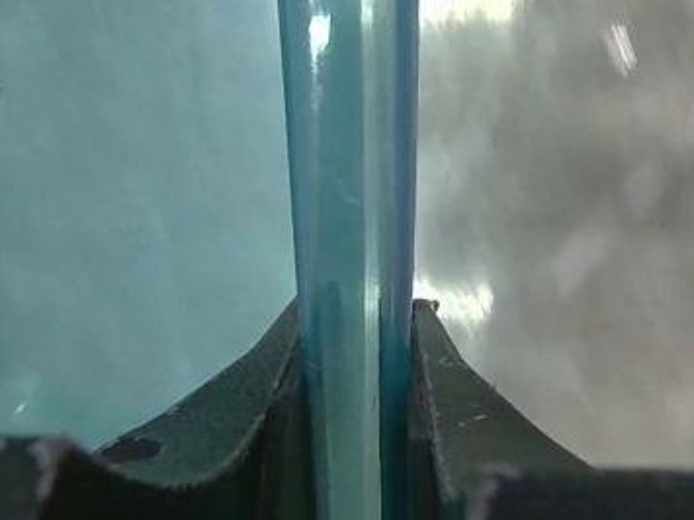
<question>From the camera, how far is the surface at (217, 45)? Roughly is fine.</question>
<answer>That's 9 in.</answer>
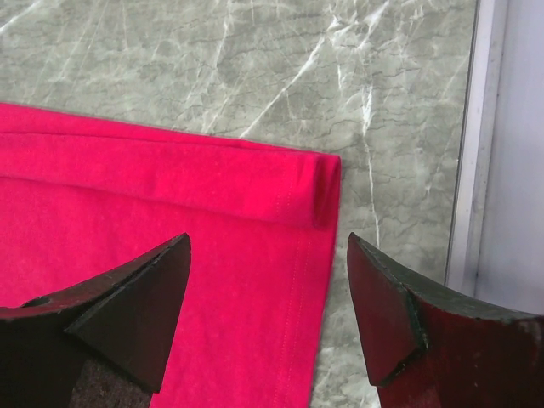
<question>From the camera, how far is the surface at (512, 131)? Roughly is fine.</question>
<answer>That's 8 in.</answer>
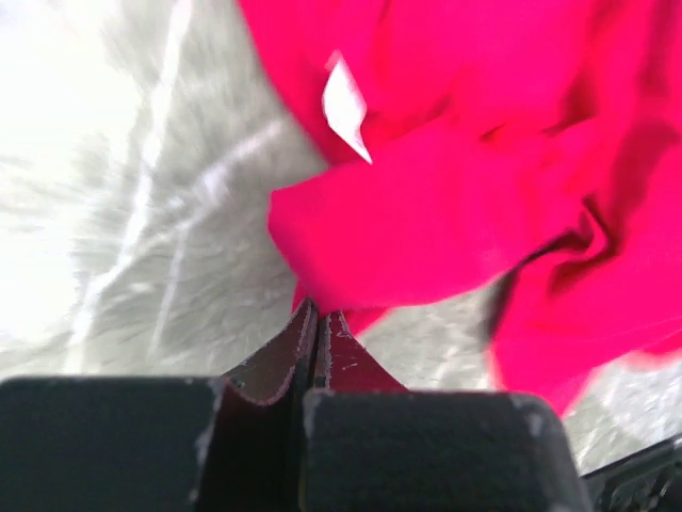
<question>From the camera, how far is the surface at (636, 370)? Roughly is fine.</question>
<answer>That's 15 in.</answer>
